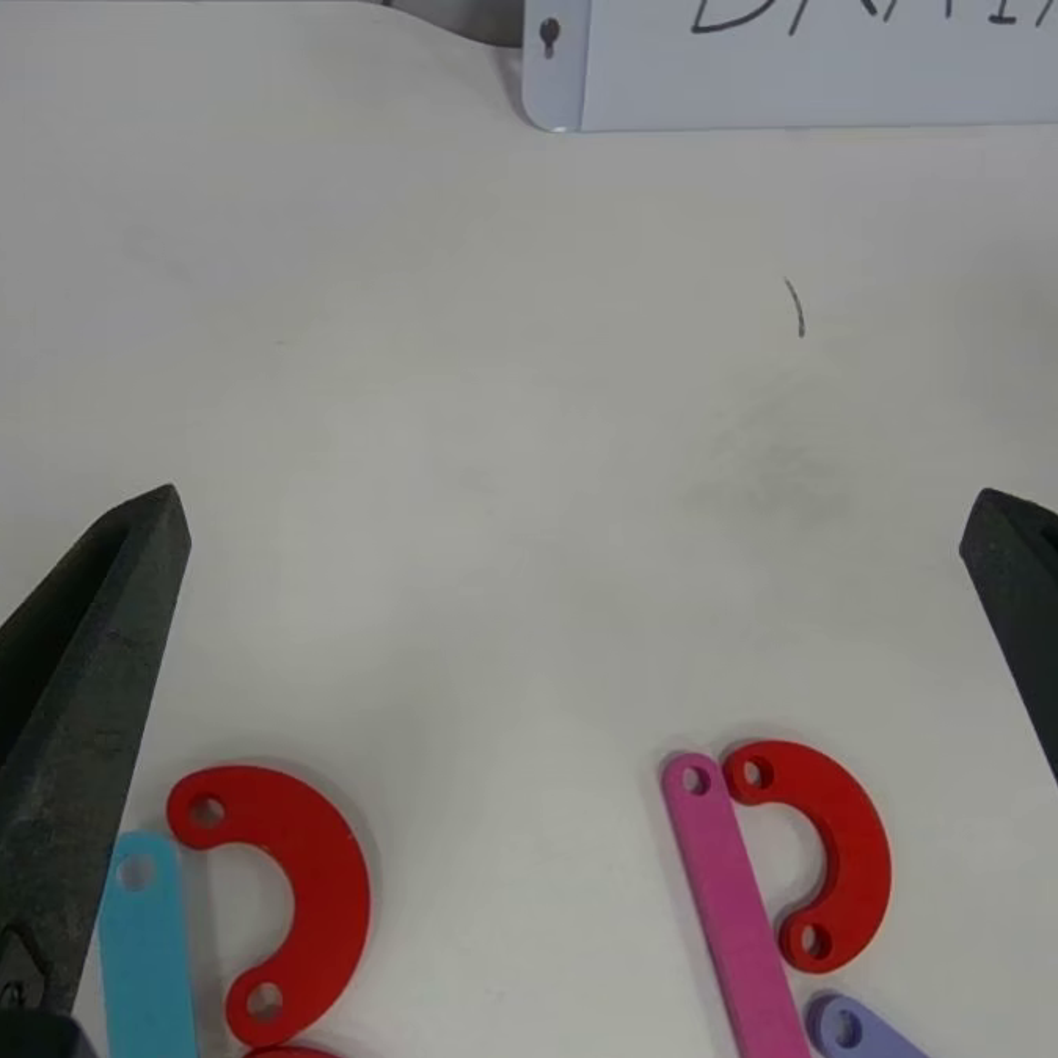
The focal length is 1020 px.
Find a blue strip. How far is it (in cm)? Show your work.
Position in the image: (142, 923)
Endpoints: (103, 973), (189, 964)
Size in the image = sqrt((189 - 103)^2 + (973 - 964)^2) = 86 px
Actual size ≈ 2.0 cm
Distance from the camera = focal length * actual size / size in the image = 1020 * 2.0 / 86 = 23.7 cm
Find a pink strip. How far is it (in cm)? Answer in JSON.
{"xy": [769, 1041], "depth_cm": 27.9}
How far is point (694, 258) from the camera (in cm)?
38.8
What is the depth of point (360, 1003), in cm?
26.5
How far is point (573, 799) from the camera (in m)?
0.298
